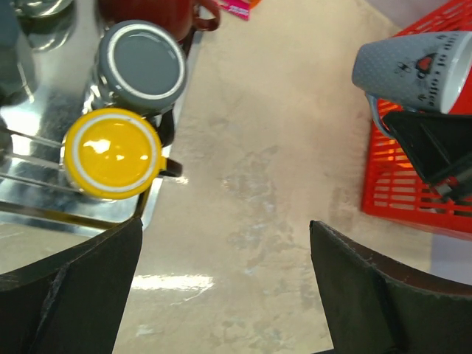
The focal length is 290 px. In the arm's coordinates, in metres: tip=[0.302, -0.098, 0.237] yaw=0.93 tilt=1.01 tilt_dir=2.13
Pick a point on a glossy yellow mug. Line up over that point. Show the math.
Glossy yellow mug: at (113, 158)
Going straight down, the gripper lands at: (136, 211)
Offset right in the image: about -0.036 m
Offset up in the image: about 0.049 m
Image right, in the arm's axes = (cos(yaw), sin(yaw)) = (cos(0.93), sin(0.93)) = (0.598, 0.802)
Image up, in the arm's axes = (-sin(yaw), cos(yaw)) = (-0.802, 0.598)
Move = offset right * image right + offset up * image up = -0.036 * (0.598, 0.802) + 0.049 * (-0.802, 0.598) = (-0.061, 0.000) m
New position = tip + move = (0.302, -0.098) + (-0.061, 0.000) = (0.241, -0.098) m
Length of the move = sqrt((-0.061)^2 + 0.000^2) = 0.061 m
Lined up to begin with (within 0.02 m)? 0.061 >= 0.02, so no
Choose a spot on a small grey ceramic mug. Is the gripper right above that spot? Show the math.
Small grey ceramic mug: at (417, 71)
Going straight down, the gripper lands at: (136, 211)
Offset right in the image: about 0.180 m
Offset up in the image: about 0.123 m
Image right, in the arm's axes = (cos(yaw), sin(yaw)) = (cos(0.93), sin(0.93)) = (0.598, 0.802)
Image up, in the arm's axes = (-sin(yaw), cos(yaw)) = (-0.802, 0.598)
Move = offset right * image right + offset up * image up = 0.180 * (0.598, 0.802) + 0.123 * (-0.802, 0.598) = (0.009, 0.218) m
New position = tip + move = (0.302, -0.098) + (0.009, 0.218) = (0.311, 0.120) m
Length of the move = sqrt(0.009^2 + 0.218^2) = 0.218 m
Lined up (within 0.02 m)? 0.218 >= 0.02, so no
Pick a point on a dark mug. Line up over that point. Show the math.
Dark mug: at (175, 15)
Going straight down, the gripper lands at: (136, 211)
Offset right in the image: about 0.021 m
Offset up in the image: about 0.211 m
Image right, in the arm's axes = (cos(yaw), sin(yaw)) = (cos(0.93), sin(0.93)) = (0.598, 0.802)
Image up, in the arm's axes = (-sin(yaw), cos(yaw)) = (-0.802, 0.598)
Move = offset right * image right + offset up * image up = 0.021 * (0.598, 0.802) + 0.211 * (-0.802, 0.598) = (-0.157, 0.143) m
New position = tip + move = (0.302, -0.098) + (-0.157, 0.143) = (0.145, 0.045) m
Length of the move = sqrt((-0.157)^2 + 0.143^2) = 0.212 m
Lined up to begin with (within 0.02 m)? 0.212 >= 0.02, so no
